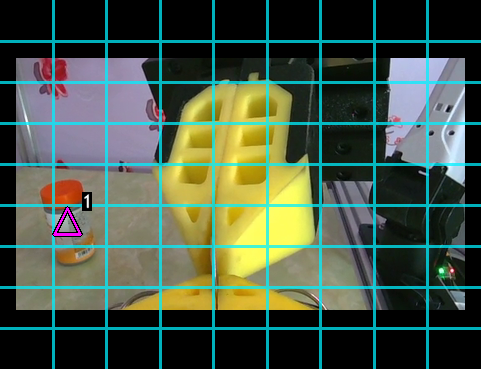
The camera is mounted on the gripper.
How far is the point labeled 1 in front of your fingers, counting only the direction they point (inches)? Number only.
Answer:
10.4
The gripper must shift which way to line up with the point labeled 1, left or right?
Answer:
left
